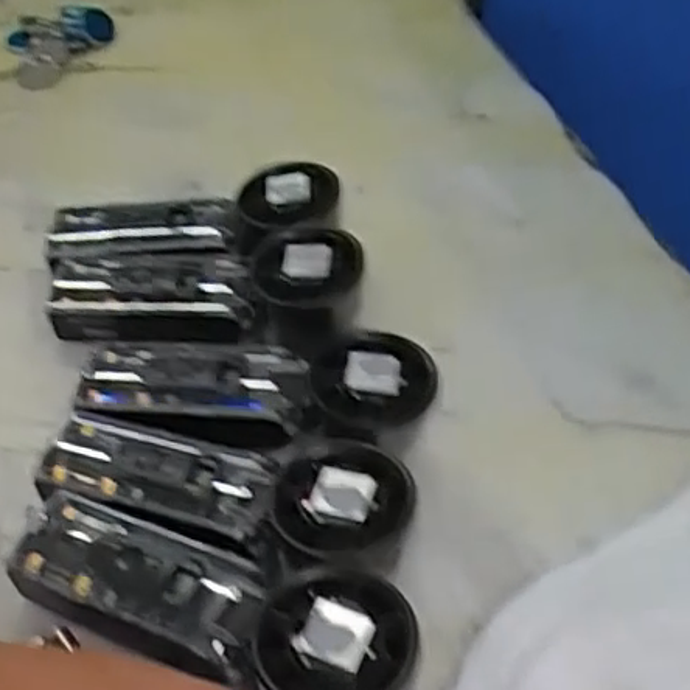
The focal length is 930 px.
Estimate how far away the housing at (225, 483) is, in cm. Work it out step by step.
Edge pixels: (38, 466), (414, 510)
Real size ≈ 16.4 cm
Size in the image = √((414 - 38)² + (510 - 466)²) = 379 px
Distance from the camera = focal length · real size / size in the image = 930 · 16.4 / 379 = 40.2 cm
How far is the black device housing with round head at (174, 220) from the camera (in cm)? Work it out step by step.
Edge pixels: (46, 253), (340, 192)
Real size ≈ 17.0 cm
Size in the image = √((340 - 46)² + (253 - 192)²) = 300 px
Distance from the camera = focal length · real size / size in the image = 930 · 17.0 / 300 = 52.7 cm
